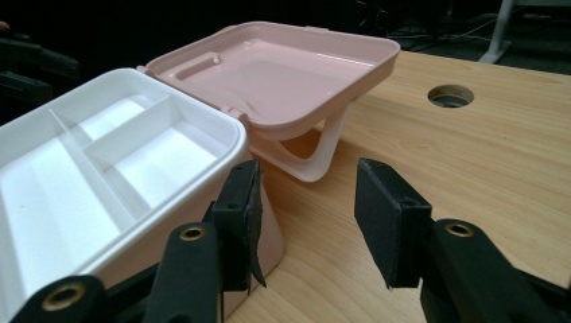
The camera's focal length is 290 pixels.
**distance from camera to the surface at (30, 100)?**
29.5 centimeters

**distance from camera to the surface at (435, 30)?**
167.0 centimeters

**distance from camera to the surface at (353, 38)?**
28.1 centimeters

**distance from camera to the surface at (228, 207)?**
7.2 centimeters

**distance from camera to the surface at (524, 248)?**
21.3 centimeters

